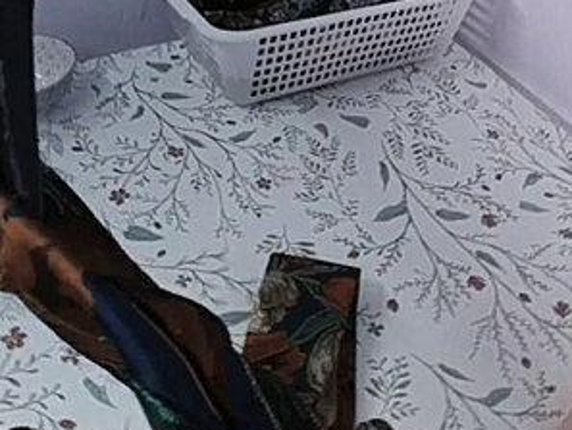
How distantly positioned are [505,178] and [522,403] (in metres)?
0.239

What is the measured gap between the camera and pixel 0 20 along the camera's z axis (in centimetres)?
9.1

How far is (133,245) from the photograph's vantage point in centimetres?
51.5

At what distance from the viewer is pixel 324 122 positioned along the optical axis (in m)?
0.648

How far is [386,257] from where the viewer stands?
1.724 feet

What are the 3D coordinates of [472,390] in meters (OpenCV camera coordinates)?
(0.132, 0.124, 0.441)

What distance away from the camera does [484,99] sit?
69.7 cm

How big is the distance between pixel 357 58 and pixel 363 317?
0.301 meters

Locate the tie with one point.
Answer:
[149,332]

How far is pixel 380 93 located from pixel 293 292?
0.312 metres

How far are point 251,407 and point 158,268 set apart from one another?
42.2cm

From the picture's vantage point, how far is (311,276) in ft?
1.515

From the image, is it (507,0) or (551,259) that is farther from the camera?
(507,0)

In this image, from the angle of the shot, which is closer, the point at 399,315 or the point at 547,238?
the point at 399,315

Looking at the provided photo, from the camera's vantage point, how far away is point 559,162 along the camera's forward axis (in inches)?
24.51

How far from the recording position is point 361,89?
69.4cm

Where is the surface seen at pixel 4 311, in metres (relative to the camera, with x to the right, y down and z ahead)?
(-0.206, 0.076, 0.455)

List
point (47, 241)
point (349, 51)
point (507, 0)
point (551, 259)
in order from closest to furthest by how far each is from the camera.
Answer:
point (47, 241)
point (551, 259)
point (349, 51)
point (507, 0)
